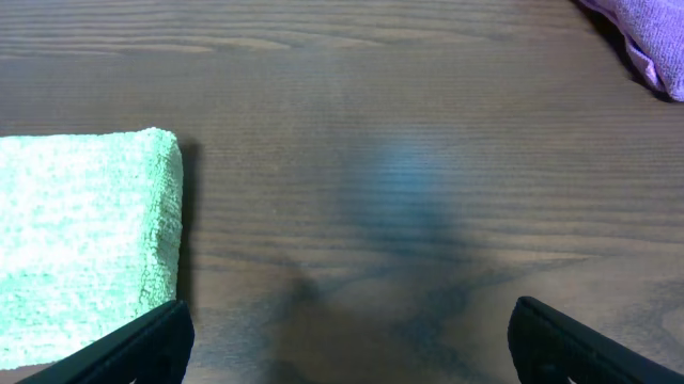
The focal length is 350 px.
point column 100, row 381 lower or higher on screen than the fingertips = lower
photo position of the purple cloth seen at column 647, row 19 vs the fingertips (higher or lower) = higher
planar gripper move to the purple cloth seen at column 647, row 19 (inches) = 8.1 to the right, then 3.0 up
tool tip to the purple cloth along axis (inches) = 7.6
